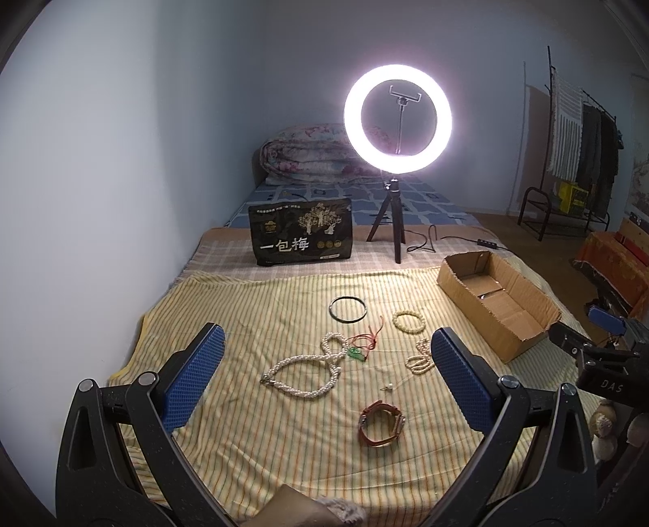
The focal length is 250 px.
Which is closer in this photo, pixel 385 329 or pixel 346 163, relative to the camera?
pixel 385 329

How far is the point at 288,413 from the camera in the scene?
0.909 ft

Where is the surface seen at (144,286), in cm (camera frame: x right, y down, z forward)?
(-36.3, 6.1, 40.5)

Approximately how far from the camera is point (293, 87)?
1.431 meters

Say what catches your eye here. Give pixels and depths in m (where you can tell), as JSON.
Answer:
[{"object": "green charm", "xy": [355, 353], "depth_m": 0.366}, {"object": "pale bead bracelet", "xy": [409, 321]}, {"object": "brown leather watch", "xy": [381, 422], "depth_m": 0.264}, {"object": "thick pearl necklace", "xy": [302, 371]}, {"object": "thinner bead strand", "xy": [420, 359]}, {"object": "yellow striped bedspread", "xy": [252, 308], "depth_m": 0.447}]

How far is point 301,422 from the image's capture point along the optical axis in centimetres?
26.7

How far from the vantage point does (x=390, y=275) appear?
542 mm

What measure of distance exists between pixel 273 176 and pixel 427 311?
42.91 inches

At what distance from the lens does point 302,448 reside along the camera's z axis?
23.4 cm

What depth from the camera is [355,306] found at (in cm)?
46.3

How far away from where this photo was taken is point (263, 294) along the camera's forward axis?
0.486m

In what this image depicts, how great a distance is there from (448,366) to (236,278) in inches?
19.97

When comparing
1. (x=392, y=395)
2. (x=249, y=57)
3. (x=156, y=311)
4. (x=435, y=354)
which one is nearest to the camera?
(x=435, y=354)

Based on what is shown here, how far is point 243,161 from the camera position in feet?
3.516

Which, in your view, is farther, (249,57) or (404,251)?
(249,57)

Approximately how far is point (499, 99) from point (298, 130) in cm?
175.4

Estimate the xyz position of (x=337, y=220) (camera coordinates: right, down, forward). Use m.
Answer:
(0.028, -0.081, 0.573)

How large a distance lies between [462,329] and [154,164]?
0.701 meters
